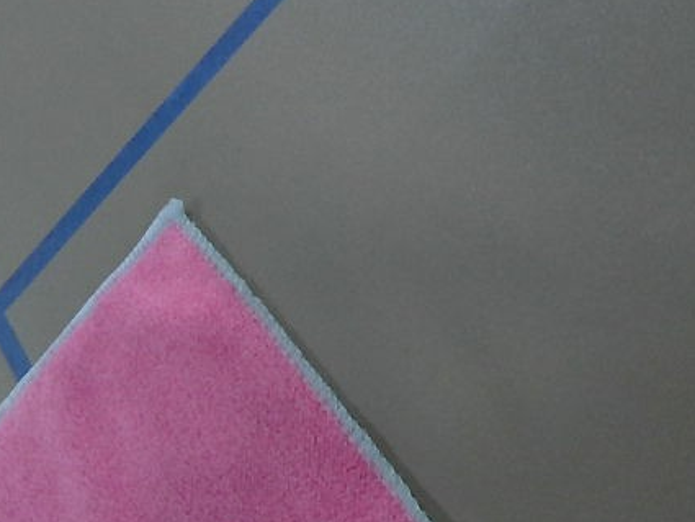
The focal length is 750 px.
the spot at 143,244 vs the spot at 429,239 closest: spot at 429,239
the spot at 659,462 vs the spot at 352,99 closest: spot at 659,462
the spot at 251,372 range from camera (millimeters): 267
the spot at 538,113 camera range (millimeters): 233
estimated 3D distance, the spot at 659,462 to the spot at 429,239 (millimeters): 94
the spot at 249,465 camera range (millimeters): 263
range the spot at 352,99 to the spot at 538,113 (millimeters): 67
